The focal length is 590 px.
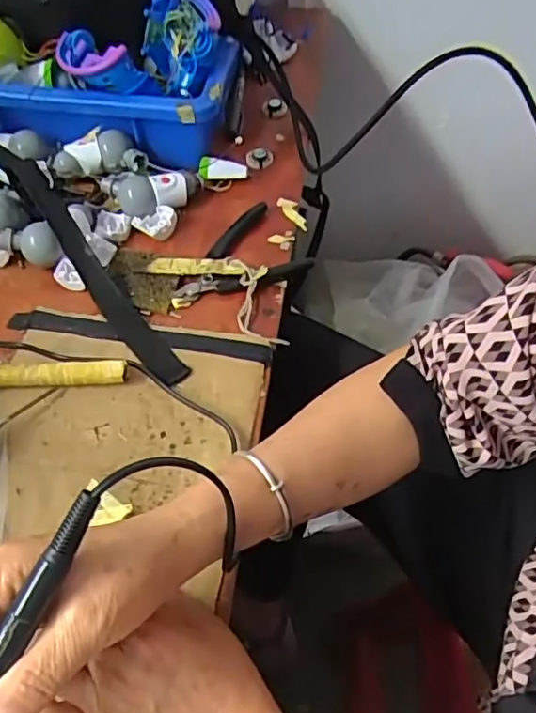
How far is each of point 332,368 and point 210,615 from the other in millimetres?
290

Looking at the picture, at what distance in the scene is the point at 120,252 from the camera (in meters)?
0.518

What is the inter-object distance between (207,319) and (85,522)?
26.8 centimetres

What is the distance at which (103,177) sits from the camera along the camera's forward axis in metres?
0.555

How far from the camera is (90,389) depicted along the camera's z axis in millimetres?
428

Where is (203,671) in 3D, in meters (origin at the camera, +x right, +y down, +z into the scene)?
(-0.032, 0.155, 0.274)

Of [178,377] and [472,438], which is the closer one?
[472,438]

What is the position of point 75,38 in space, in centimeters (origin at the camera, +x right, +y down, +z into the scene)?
(-16.7, -27.1, 53.5)

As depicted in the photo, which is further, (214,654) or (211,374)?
(211,374)

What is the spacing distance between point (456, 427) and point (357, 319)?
0.399 m

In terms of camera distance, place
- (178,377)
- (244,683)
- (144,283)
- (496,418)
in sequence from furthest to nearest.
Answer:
1. (144,283)
2. (178,377)
3. (496,418)
4. (244,683)

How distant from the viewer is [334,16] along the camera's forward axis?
2.673 ft

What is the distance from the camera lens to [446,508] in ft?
2.071

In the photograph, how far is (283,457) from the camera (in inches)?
12.67

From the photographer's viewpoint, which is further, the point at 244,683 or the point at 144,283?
the point at 144,283

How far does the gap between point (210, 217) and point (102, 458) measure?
257mm

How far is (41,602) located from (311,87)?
2.365 feet

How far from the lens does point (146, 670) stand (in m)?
0.265

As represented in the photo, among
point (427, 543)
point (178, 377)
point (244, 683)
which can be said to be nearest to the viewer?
point (244, 683)

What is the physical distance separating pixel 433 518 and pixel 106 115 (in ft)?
1.676

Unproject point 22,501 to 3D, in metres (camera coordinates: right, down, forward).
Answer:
(-0.164, 0.097, 0.378)

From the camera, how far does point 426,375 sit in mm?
365

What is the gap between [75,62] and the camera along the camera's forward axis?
53.9 centimetres
